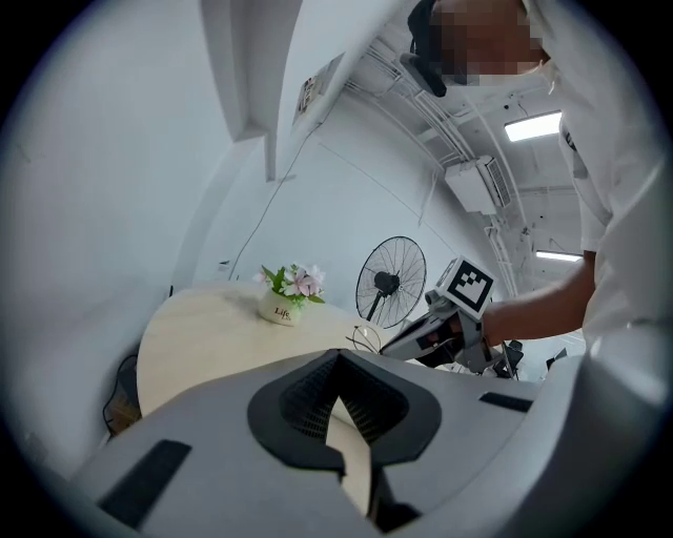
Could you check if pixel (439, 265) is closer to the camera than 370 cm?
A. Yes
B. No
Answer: A.
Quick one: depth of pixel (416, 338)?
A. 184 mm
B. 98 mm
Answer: A.
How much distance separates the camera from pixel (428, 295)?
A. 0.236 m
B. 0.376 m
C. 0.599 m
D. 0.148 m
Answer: A.
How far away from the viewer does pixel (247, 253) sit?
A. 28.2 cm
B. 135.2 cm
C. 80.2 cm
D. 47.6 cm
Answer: B.
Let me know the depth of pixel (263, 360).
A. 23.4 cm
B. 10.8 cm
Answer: A.
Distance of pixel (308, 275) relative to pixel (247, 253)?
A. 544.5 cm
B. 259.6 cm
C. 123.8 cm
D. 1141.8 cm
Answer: C.
